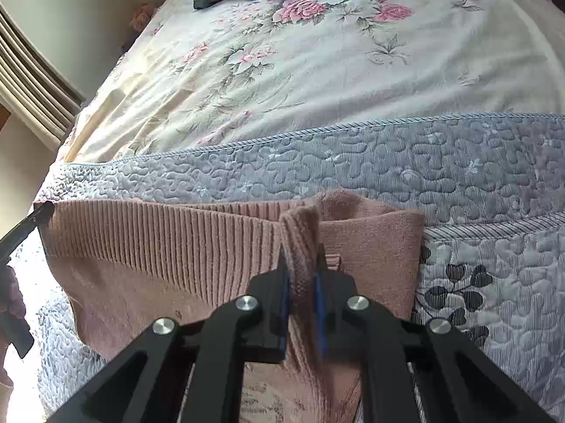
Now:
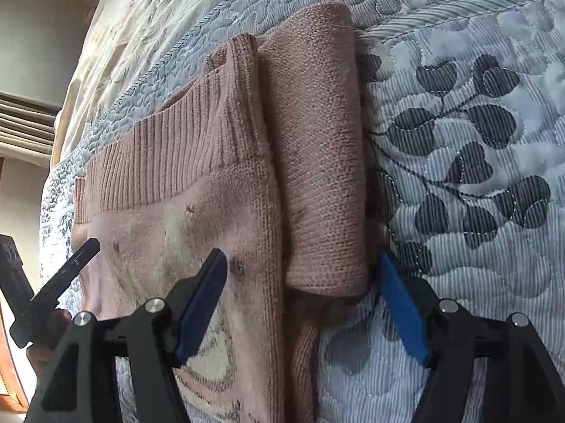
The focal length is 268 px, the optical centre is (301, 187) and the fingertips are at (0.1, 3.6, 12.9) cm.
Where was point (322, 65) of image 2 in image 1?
[407, 255]
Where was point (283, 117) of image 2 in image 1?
[376, 274]
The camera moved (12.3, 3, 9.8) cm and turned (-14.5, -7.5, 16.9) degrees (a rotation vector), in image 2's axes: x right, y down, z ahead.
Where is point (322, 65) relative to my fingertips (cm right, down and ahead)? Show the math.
Match in image 1: (407, 255)
Lens distortion: too large to triangulate
Depth ≈ 12.1 cm
Right of the camera ≈ 1.0 cm
Down from the camera ≈ -6.0 cm
From the fingertips = (right, down, depth) − fingertips = (1.0, -6.0, 12.1) − (0.1, 3.6, 12.9) = (0.9, -9.6, -0.8) cm
Would the fingertips close on that exact spot? no
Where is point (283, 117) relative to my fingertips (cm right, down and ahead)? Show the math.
Match in image 1: (376, 274)
Lens distortion: too large to triangulate
Depth ≈ 13.3 cm
Right of the camera = (x − centre x) × depth ÷ focal length = (283 − 301) × 13.3 ÷ 268 = -0.9 cm
Down from the camera = (y − centre y) × depth ÷ focal length = (117 − 187) × 13.3 ÷ 268 = -3.5 cm
From the fingertips = (right, down, depth) − fingertips = (-0.9, -3.5, 13.3) − (0.1, 3.6, 12.9) = (-1.0, -7.1, 0.4) cm
Would the fingertips close on that exact spot? no
